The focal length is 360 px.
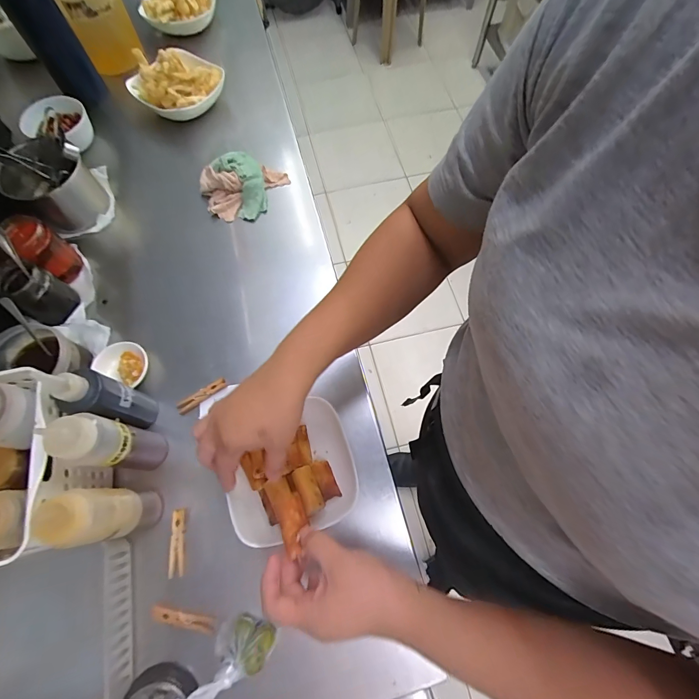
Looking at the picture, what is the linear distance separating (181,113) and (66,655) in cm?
79.3

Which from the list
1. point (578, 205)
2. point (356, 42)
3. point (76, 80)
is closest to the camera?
point (578, 205)

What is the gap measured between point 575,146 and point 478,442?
21.4 cm

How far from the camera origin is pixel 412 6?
1896mm

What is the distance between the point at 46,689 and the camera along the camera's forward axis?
0.382 metres

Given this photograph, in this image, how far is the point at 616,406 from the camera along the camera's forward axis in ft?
0.533

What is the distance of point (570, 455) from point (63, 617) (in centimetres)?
55.2

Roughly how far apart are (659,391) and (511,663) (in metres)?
0.234

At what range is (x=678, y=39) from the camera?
0.149m

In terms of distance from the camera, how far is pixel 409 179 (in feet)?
5.963

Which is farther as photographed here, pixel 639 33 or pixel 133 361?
pixel 133 361

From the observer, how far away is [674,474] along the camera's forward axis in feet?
0.464

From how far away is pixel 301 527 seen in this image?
343 millimetres

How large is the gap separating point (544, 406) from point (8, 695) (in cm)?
60.3

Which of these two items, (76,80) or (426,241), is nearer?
(426,241)

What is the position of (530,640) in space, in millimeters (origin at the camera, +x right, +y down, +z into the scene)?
(132, 213, 268)

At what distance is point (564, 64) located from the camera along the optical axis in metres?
0.182

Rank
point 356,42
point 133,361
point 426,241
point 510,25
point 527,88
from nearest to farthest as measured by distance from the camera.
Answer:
point 527,88, point 426,241, point 133,361, point 510,25, point 356,42

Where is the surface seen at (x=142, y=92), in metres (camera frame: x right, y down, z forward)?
(-0.367, -0.455, 0.631)

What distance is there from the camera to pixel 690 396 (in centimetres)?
14.3

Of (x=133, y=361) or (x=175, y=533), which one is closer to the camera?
(x=175, y=533)

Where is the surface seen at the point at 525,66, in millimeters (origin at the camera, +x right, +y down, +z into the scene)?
(101, -163, 207)

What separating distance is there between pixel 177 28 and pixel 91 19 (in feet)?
0.516
